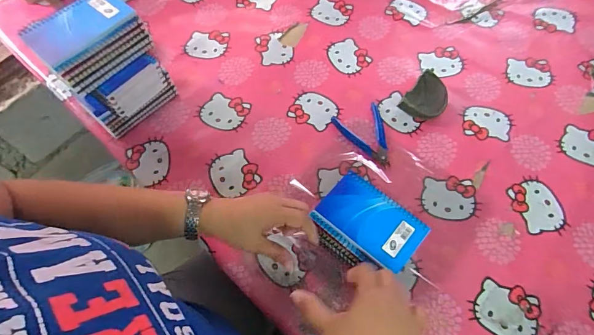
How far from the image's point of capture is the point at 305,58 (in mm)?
690

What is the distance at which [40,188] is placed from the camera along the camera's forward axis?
15.25 inches

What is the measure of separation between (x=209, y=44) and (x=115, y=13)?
222 millimetres

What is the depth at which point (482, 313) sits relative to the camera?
1.554 feet

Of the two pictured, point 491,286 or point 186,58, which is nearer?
point 491,286

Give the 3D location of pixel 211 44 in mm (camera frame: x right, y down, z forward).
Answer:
(-166, -237, 705)

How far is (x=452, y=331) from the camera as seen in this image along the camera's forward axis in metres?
0.465

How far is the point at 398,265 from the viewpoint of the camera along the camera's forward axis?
447mm

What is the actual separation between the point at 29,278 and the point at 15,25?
31.86 inches

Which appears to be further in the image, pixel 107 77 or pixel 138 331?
pixel 107 77

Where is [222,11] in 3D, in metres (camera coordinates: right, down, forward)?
(-0.153, -0.320, 0.749)

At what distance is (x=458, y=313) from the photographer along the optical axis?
0.475 m

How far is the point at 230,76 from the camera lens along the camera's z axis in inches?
26.37

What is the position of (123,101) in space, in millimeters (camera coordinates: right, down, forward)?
(-256, -98, 539)

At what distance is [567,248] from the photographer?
51.2cm

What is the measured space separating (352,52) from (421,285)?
0.434m

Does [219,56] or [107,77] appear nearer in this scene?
[107,77]

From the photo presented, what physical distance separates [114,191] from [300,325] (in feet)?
0.916

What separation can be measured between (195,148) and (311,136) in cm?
19.1

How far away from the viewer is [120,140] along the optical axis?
0.602 meters

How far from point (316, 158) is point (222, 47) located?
11.88 inches

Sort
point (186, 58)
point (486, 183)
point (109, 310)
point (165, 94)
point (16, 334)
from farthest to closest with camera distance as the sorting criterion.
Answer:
point (186, 58) > point (165, 94) > point (486, 183) > point (109, 310) > point (16, 334)

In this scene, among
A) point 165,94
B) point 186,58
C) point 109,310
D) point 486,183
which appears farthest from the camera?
point 186,58
